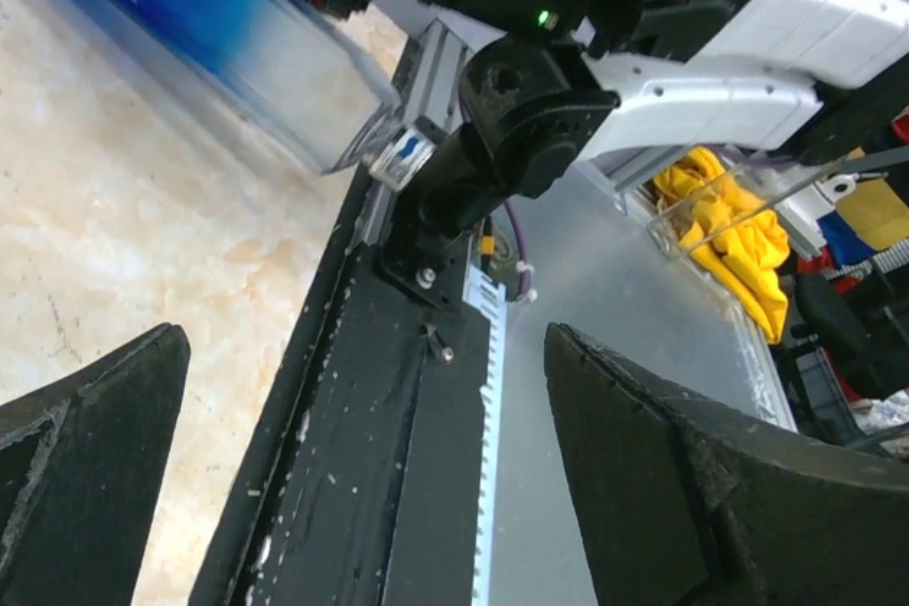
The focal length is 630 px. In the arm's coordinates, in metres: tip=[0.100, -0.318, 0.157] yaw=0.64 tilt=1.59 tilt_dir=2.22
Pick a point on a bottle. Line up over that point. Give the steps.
Bottle: at (274, 58)
Going straight down, the gripper lands at: (150, 517)
Error right in the image ≈ -0.012 m (measured in the arm's xy plane; from this camera angle, the point appears right of the landing spot)
Error up in the image ≈ 0.203 m
Image right, in the arm's axes = (cos(yaw), sin(yaw)) = (cos(0.64), sin(0.64)) = (0.802, 0.597)
Image up, in the arm's axes = (-sin(yaw), cos(yaw)) = (-0.597, 0.802)
Move = error right × image right + error up × image up = -0.012 × (0.802, 0.597) + 0.203 × (-0.597, 0.802) = (-0.131, 0.156) m
Target = tip + move = (0.100, -0.318) + (-0.131, 0.156) = (-0.031, -0.162) m
Distance to move = √((-0.131)² + 0.156²) = 0.204 m
Lined up before the move (within 0.02 m)? 0.204 ≥ 0.02, so no
